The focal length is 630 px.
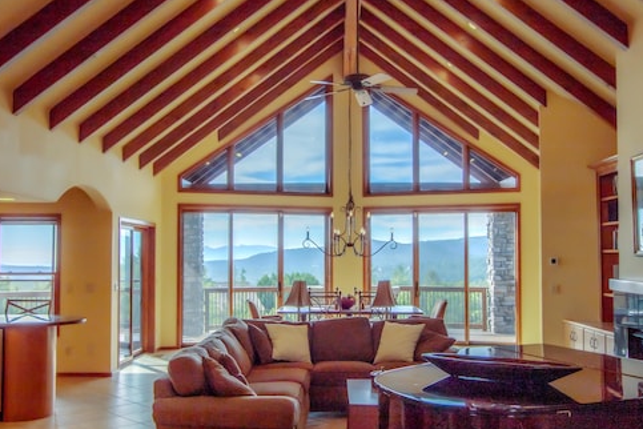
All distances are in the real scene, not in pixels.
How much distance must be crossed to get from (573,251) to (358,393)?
163 inches

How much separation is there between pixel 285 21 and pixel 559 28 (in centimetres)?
346

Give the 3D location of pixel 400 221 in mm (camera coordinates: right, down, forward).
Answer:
(1381, 129, 11041)

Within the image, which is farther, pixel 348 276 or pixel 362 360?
pixel 348 276

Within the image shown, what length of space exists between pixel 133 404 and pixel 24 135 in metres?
2.98

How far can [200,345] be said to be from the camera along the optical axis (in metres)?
5.10

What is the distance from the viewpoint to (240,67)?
27.4 feet

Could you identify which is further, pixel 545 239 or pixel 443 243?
pixel 443 243

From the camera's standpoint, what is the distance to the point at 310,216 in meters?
11.1

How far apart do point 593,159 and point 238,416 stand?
5661 millimetres

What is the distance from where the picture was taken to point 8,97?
5663 millimetres

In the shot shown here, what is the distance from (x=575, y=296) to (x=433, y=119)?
425 cm

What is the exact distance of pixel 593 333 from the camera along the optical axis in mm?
6819

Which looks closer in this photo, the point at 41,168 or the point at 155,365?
the point at 41,168

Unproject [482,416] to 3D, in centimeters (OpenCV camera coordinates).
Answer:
(63, 79, 245)

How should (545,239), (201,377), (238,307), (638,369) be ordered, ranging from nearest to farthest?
1. (638,369)
2. (201,377)
3. (545,239)
4. (238,307)

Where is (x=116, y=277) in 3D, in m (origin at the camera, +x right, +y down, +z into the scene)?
(-2.75, 0.85, 8.51)

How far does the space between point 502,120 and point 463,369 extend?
253 inches

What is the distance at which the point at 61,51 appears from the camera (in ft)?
18.6

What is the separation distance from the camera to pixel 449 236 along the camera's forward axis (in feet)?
35.5

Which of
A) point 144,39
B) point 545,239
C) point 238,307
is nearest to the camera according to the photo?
point 144,39

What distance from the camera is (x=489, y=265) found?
10.6 metres

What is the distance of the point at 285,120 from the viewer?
11141 mm
